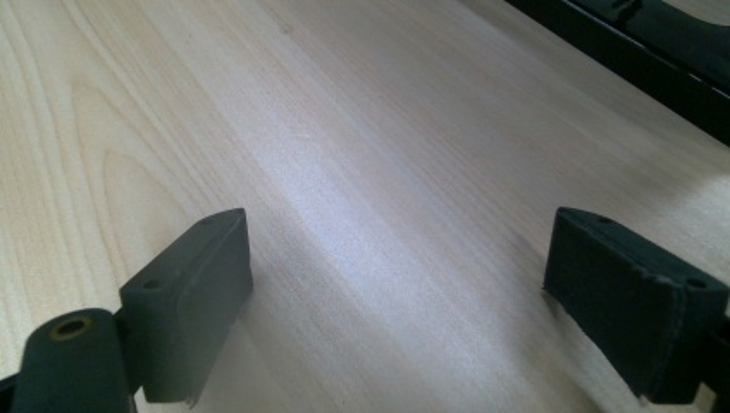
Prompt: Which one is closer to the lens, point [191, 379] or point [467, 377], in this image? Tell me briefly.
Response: It looks like point [191, 379] is nearer.

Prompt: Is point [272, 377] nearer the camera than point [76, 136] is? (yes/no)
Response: Yes

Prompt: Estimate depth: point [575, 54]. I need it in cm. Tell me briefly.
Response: The depth is 14.4 centimetres.

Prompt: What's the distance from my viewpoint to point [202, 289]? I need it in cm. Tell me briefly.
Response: The camera is 6.8 centimetres from point [202, 289].

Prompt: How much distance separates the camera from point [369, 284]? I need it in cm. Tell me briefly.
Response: Point [369, 284] sits about 10.3 centimetres away.

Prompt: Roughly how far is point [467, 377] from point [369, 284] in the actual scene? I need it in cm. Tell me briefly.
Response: 3.3 centimetres

